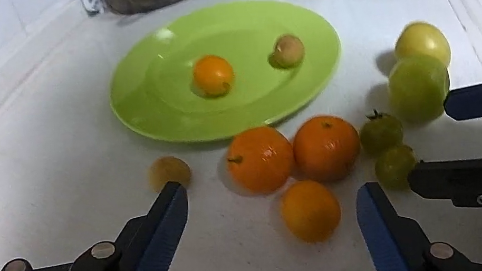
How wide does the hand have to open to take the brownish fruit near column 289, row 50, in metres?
roughly 0.029 metres
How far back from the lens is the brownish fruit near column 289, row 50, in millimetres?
Maybe 278 millimetres.
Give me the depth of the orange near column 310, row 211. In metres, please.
Roughly 0.160 metres.
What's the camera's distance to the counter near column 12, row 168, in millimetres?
243 millimetres or so.
